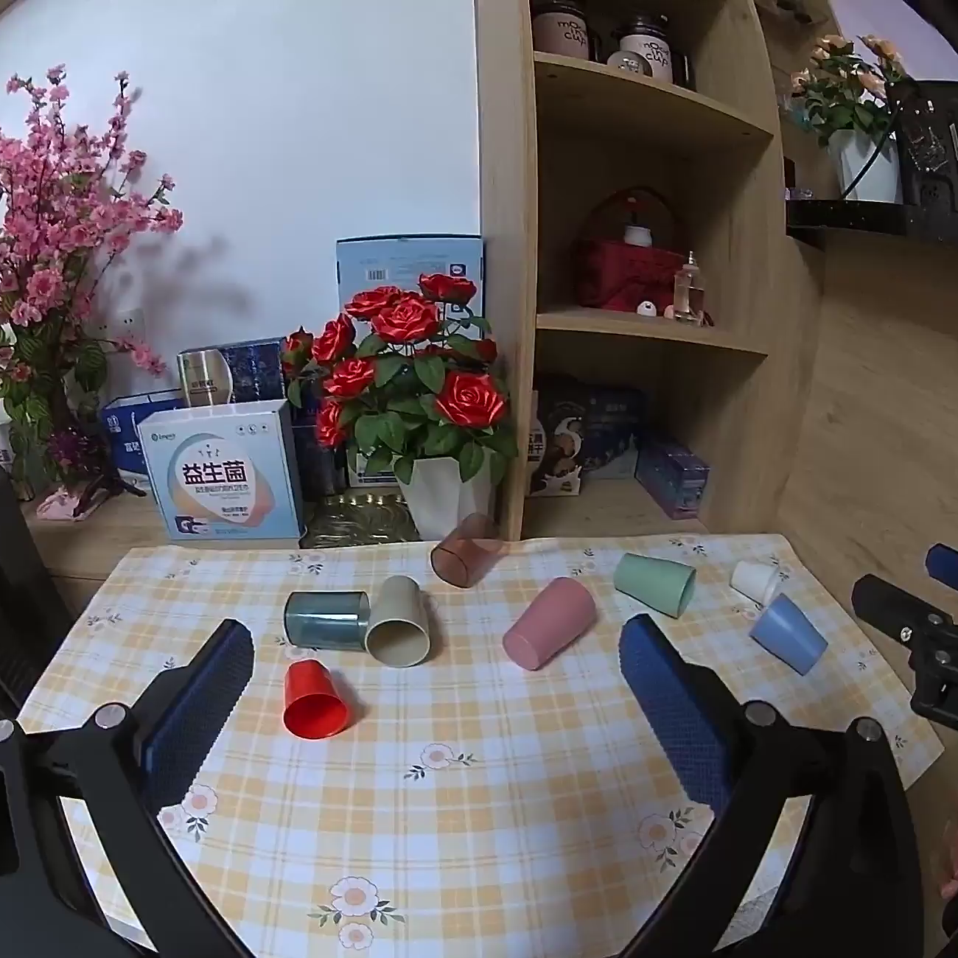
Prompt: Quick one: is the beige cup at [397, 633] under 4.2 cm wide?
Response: No.

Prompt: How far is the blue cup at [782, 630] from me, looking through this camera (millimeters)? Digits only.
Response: 435

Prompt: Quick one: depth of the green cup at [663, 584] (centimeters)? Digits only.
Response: 53.5

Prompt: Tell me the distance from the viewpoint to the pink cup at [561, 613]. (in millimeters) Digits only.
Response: 492

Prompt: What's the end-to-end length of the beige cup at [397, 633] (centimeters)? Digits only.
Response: 11.3

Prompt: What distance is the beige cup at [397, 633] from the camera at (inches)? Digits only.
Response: 20.7

